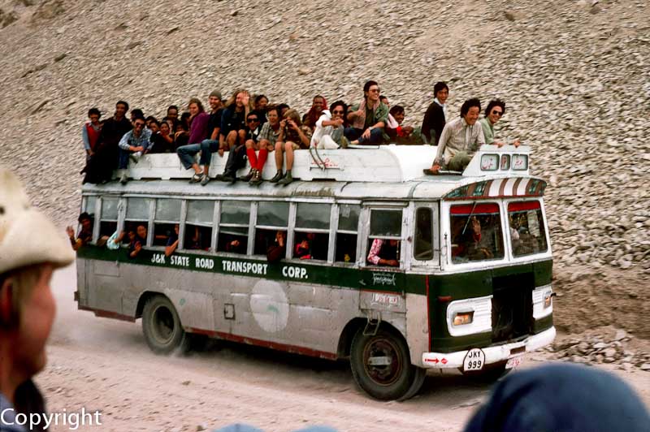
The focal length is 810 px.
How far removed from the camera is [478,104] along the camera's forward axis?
35.0 feet

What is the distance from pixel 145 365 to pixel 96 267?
2.49 metres

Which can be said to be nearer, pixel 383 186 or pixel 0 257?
pixel 0 257

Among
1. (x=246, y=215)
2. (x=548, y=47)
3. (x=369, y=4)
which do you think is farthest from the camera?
(x=369, y=4)

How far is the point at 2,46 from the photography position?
148ft

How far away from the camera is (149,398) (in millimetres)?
10148

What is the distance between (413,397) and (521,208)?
2.88 meters

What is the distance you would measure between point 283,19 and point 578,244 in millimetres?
21912

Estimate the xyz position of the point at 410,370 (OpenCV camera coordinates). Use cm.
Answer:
(104, 188, 979)

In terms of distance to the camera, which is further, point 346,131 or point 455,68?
point 455,68

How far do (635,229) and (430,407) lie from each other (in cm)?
684

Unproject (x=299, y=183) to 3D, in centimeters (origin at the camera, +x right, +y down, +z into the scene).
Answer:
(-36, -45, 1123)

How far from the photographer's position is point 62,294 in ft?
57.1

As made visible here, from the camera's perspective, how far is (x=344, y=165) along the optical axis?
1075 centimetres

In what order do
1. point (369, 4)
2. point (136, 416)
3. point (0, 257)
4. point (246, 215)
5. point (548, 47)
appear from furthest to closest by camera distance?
point (369, 4) > point (548, 47) > point (246, 215) > point (136, 416) > point (0, 257)

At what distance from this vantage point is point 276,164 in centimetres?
1150

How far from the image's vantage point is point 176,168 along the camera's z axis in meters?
13.2

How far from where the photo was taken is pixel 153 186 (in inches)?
530

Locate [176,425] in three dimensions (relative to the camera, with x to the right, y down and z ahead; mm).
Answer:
(-1644, 2320, 8930)

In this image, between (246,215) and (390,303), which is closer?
(390,303)

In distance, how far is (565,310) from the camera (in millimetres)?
13281

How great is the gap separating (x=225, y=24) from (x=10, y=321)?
35.2 meters

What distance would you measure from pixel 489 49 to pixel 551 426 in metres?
25.0
